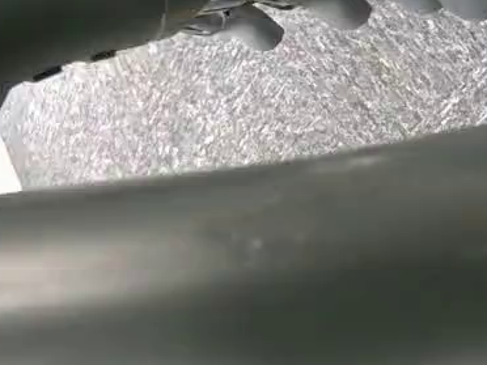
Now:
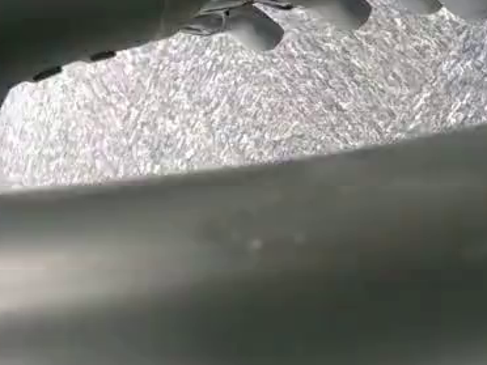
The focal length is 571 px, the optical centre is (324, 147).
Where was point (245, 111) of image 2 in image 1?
[268, 102]
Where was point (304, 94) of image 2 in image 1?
[329, 90]
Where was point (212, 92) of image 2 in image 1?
[236, 80]
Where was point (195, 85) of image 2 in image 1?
[219, 72]
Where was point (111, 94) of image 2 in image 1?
[134, 74]
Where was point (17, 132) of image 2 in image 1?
[39, 104]
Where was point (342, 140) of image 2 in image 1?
[364, 139]
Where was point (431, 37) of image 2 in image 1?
[464, 42]
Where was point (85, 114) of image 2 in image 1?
[107, 92]
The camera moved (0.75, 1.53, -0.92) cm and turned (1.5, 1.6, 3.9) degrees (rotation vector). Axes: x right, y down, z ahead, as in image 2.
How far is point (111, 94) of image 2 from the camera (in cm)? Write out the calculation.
Same point in image 1: (134, 74)
Lens distortion: small
Without the rotation = (134, 74) rotated by (-1.5, -1.6, -3.9) degrees = (113, 102)
Shift in y = 102 - 94 = 8 px, too small to triangulate
Depth ~ 102.1 cm
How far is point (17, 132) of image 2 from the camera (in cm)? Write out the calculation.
Same point in image 1: (39, 104)
Lens distortion: small
Without the rotation = (39, 104) rotated by (-1.5, -1.6, -3.9) degrees = (17, 139)
Shift in y = 139 - 132 = 7 px, too small to triangulate
Depth ~ 127.2 cm
